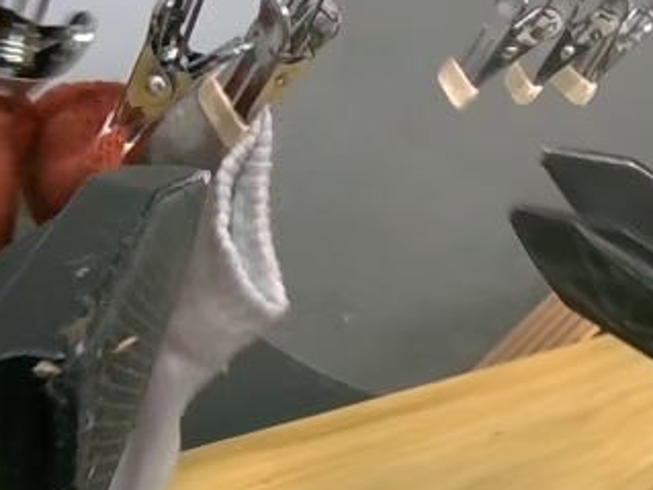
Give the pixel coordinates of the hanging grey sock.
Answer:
(238, 242)

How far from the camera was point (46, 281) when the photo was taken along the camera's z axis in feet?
0.23

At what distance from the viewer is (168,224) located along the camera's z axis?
0.283ft

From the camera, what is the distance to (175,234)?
0.09 metres

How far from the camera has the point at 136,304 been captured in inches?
2.98

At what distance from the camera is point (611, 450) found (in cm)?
57.2

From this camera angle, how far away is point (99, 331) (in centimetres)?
6.7

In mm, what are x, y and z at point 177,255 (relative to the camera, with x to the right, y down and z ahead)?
(-16, 1, 91)

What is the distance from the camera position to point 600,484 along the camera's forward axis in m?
0.54

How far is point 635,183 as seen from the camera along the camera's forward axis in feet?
0.82
